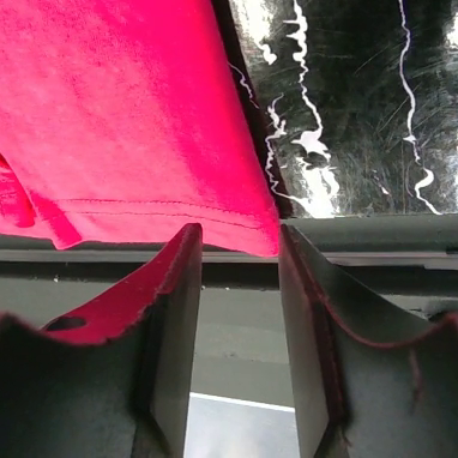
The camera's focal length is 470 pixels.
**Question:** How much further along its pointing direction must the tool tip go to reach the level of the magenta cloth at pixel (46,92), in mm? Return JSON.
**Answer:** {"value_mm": 42}

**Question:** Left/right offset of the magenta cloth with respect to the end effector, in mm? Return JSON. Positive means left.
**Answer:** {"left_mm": 65}

